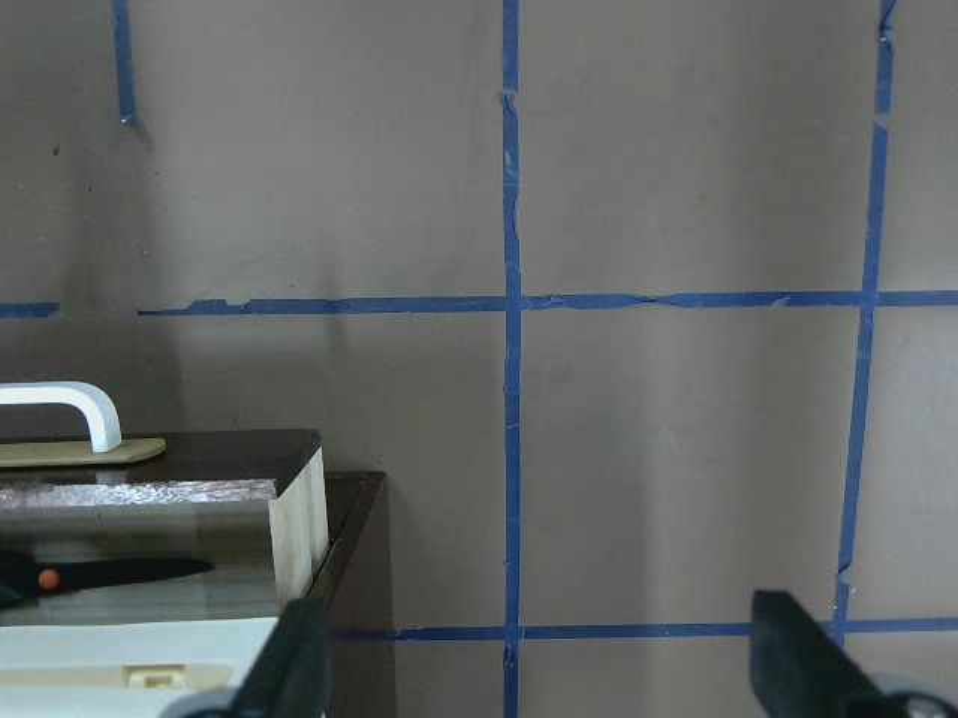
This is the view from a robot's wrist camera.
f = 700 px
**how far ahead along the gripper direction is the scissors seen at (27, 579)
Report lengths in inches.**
7.3 in.

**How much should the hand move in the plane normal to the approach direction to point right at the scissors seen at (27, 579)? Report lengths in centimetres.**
Left by 24.4 cm, then down by 7.6 cm.

